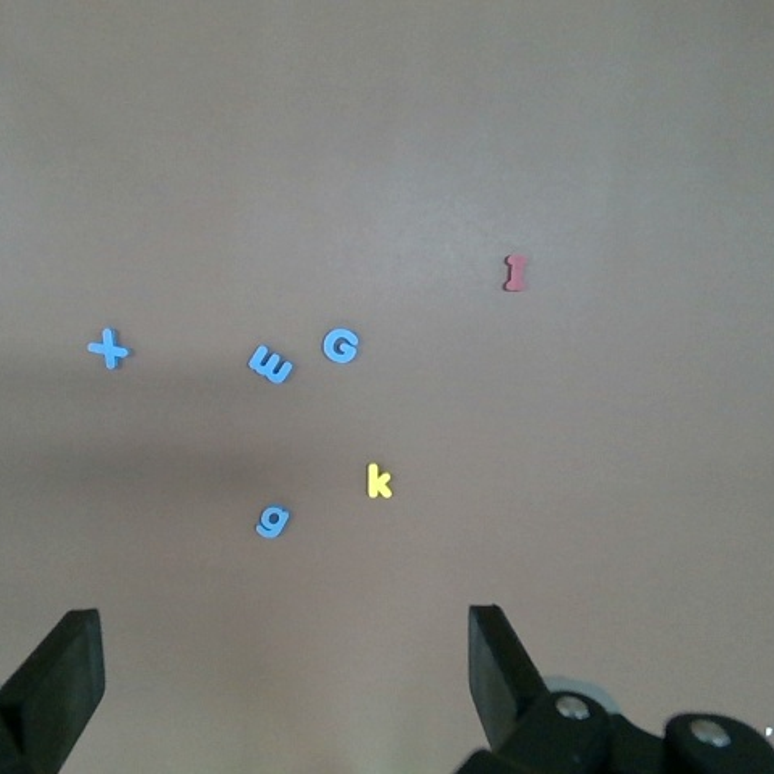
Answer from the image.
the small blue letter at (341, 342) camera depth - 58cm
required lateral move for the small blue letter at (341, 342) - Right
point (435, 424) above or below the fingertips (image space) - Above
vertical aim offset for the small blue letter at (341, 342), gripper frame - 5cm up
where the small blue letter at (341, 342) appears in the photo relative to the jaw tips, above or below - Above
